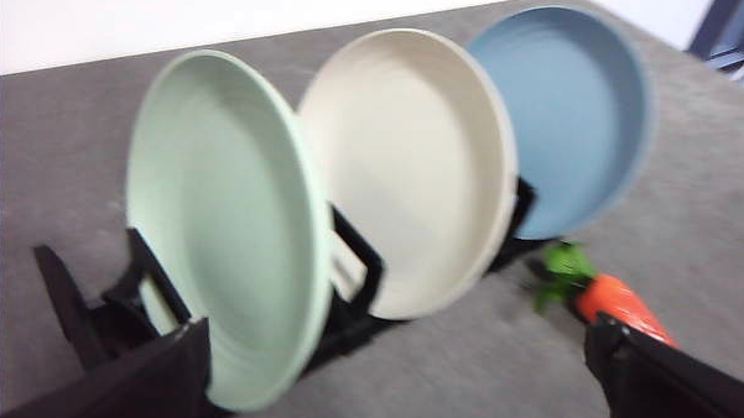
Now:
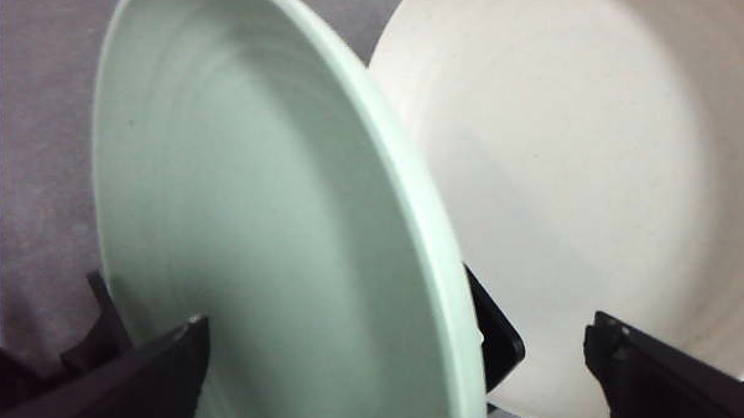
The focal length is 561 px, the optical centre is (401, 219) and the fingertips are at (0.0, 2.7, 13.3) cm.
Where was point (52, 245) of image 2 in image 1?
[84, 244]
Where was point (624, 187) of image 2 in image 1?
[437, 179]
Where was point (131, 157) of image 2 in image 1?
[154, 170]
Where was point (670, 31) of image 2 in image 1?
[449, 95]
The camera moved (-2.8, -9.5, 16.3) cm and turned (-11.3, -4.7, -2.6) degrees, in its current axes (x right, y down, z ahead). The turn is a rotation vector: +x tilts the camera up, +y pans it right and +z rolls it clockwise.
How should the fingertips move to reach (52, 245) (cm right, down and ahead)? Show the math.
Same point in image 1: (84, 244)
Lens distortion: small
With the camera's turn undone = (84, 244) rotated by (11.3, 4.7, 2.6) degrees = (140, 121)
Shift in y = 121 - 245 = -124 px
Pixels from centre = 121 - 219 = -98 px
Depth = (focal length * move down - pixels from centre * move ahead) / shift = (561 * (-9.5) - (-98) * 16.3) / (-124) = (-5329.5 - (-1597.4)) / (-124) = -3732.1 / (-124) = 30.1 cm
Right of the camera = (x - centre x) * depth / focal length = (52 - 401) * 30.1 / 561 = -18.7 cm
Down from the camera = (y - centre y) * depth / focal length = (245 - 219) * 30.1 / 561 = 1.4 cm
Offset = (right, down, depth) - fingertips = (-18.7, 1.4, 30.1) - (0.0, 2.7, 13.3) = (-18.7, -1.3, 16.8) cm
Between the fingers? no
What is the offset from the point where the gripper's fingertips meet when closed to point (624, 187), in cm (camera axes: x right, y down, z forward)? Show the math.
Same point in image 1: (437, 179)
Lens distortion: small
With the camera's turn undone = (437, 179) rotated by (11.3, 4.7, 2.6) degrees = (490, 67)
Shift in x = 490 - 624 = -134 px
Pixels from centre = 490 - 401 = 89 px
Depth = (focal length * move right - pixels from centre * move ahead) / shift = (561 * (-2.8) - 89 * 16.3) / (-134) = (-1570.8 - 1450.7) / (-134) = -3021.5 / (-134) = 22.5 cm
Right of the camera = (x - centre x) * depth / focal length = (624 - 401) * 22.5 / 561 = 8.9 cm
Down from the camera = (y - centre y) * depth / focal length = (187 - 219) * 22.5 / 561 = -1.3 cm
Offset = (right, down, depth) - fingertips = (8.9, -1.3, 22.5) - (0.0, 2.7, 13.3) = (8.9, -4.0, 9.2) cm
Between the fingers? no
